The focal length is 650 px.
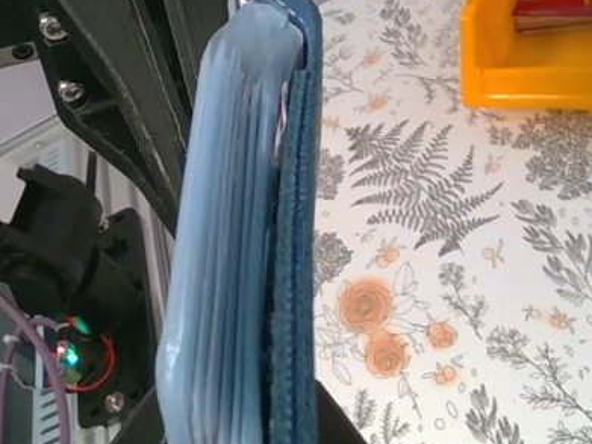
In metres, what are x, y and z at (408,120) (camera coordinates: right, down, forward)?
(0.092, -0.085, 0.548)

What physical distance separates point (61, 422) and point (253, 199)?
0.485 m

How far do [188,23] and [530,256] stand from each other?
370 mm

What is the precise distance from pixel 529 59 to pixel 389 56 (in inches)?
4.81

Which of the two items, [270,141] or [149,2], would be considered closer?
[270,141]

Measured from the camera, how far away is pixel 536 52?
0.533 meters

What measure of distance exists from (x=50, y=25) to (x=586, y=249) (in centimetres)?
38.4

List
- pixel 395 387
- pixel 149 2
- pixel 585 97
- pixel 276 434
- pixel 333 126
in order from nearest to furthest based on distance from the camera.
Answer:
pixel 276 434, pixel 149 2, pixel 395 387, pixel 585 97, pixel 333 126

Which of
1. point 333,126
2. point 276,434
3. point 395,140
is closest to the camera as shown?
point 276,434

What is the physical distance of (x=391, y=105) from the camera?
22.19 inches

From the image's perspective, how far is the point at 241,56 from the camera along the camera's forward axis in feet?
0.266

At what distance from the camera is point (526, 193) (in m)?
0.471

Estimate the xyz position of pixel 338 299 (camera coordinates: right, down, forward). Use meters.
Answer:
(0.029, 0.055, 0.479)

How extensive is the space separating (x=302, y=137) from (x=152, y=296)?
0.474m

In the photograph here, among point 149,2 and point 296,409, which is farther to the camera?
point 149,2

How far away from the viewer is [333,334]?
0.465m

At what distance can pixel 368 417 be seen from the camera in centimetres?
42.5

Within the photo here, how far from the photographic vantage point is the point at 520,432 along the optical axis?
38.9cm

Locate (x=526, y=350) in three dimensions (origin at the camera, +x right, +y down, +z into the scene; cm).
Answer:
(13.7, 7.7, 41.2)

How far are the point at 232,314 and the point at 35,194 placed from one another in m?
0.406

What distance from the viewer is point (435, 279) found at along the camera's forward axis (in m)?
0.459

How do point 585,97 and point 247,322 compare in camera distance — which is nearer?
point 247,322

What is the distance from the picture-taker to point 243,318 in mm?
68
